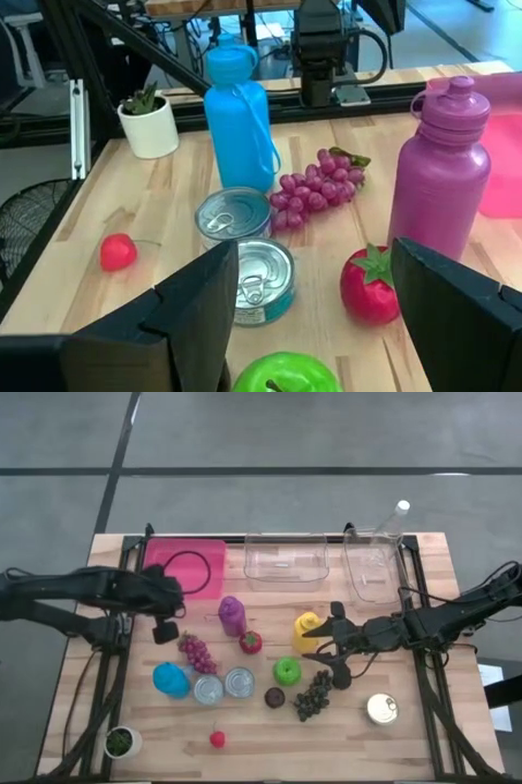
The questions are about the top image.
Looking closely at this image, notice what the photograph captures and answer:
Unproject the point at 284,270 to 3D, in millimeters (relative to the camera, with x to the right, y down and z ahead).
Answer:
(22, 70, 354)

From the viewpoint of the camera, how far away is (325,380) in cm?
23.9

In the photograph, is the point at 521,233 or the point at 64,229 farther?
the point at 64,229

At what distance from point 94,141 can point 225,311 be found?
621mm

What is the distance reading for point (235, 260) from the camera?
9.8cm

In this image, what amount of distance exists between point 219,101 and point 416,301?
35.8cm

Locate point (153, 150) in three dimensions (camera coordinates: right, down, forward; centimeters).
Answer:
(-16.1, -6.9, 58.1)

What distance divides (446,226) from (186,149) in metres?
0.41

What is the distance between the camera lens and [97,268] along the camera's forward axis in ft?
1.40

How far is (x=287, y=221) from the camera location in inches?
16.57

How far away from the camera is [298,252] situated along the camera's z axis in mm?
410

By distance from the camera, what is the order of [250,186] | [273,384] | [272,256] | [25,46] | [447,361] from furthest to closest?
[25,46], [250,186], [272,256], [273,384], [447,361]

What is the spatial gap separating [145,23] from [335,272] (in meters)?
1.56

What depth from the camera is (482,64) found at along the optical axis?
0.75m

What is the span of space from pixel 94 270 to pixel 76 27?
0.35 m

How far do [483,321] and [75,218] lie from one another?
0.51 m

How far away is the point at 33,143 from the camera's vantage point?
0.66m

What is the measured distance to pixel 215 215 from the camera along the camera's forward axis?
1.395ft

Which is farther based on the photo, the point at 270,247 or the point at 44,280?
the point at 44,280

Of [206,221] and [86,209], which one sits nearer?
[206,221]

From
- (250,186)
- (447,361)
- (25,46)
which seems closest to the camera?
(447,361)

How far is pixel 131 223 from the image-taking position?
47.9 centimetres

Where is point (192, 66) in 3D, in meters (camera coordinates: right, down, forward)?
(-0.302, -0.573, 1.679)
